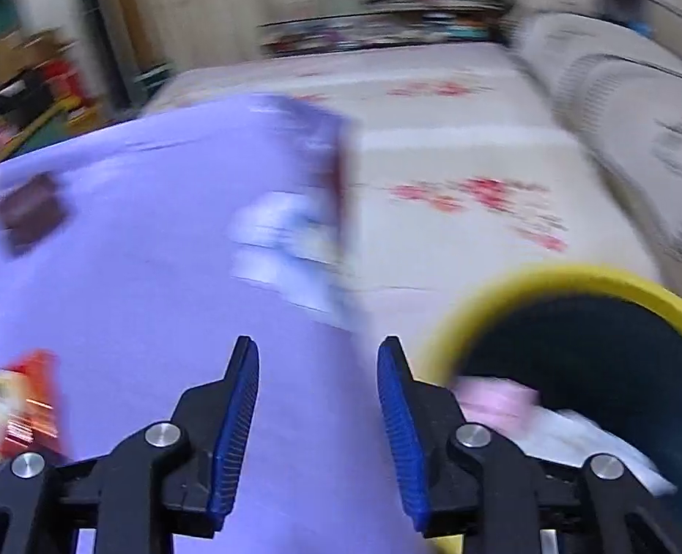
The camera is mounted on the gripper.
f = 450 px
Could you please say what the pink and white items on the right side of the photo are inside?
A dark bin with a yellow rim
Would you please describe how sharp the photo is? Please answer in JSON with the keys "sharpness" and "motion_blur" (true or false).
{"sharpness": "blurry", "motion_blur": true}
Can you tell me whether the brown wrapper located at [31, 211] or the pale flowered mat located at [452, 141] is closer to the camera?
The brown wrapper
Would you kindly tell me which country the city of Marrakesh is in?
Marrakesh is in Morocco.
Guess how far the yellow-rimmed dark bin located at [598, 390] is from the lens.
~32.2 centimeters
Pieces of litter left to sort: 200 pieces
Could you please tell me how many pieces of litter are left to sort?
There are 200 pieces of litter left to sort.
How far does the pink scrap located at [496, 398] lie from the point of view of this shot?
~27.8 centimeters
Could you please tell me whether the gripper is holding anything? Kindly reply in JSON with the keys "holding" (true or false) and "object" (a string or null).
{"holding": false, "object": null}
